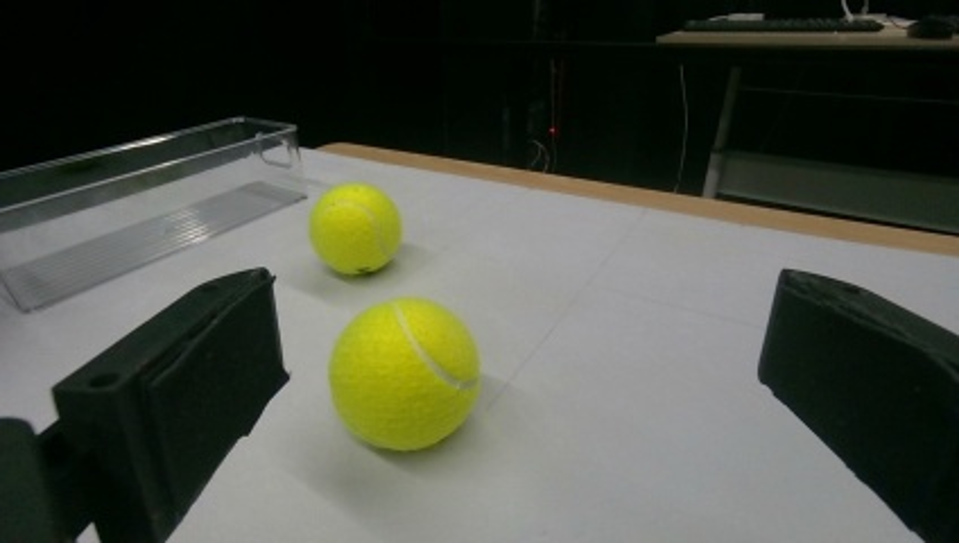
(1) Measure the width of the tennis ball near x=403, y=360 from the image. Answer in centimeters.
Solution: about 6.2cm
